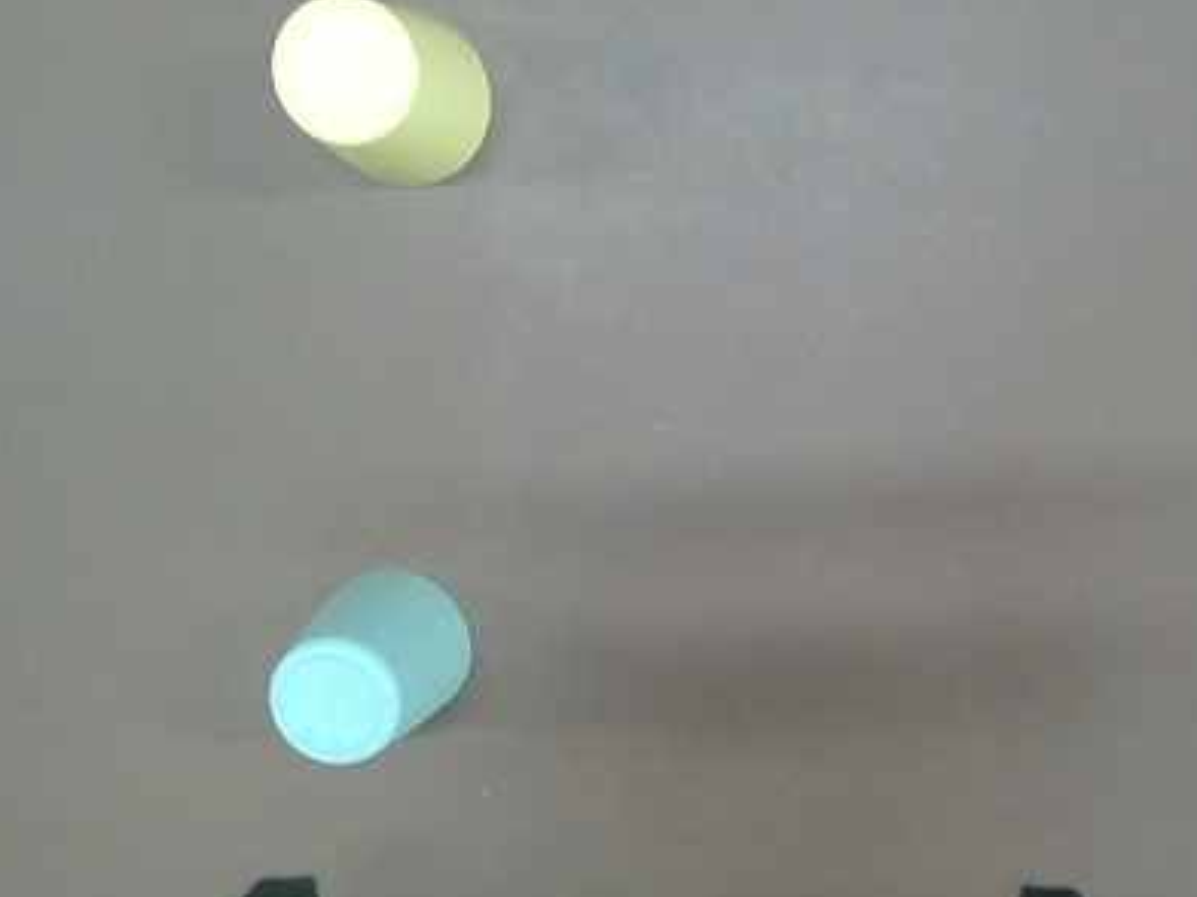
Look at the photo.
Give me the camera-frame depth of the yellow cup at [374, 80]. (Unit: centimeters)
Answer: The depth is 45.0 centimeters.
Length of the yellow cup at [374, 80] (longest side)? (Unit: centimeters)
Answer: Around 9.6 centimeters long.
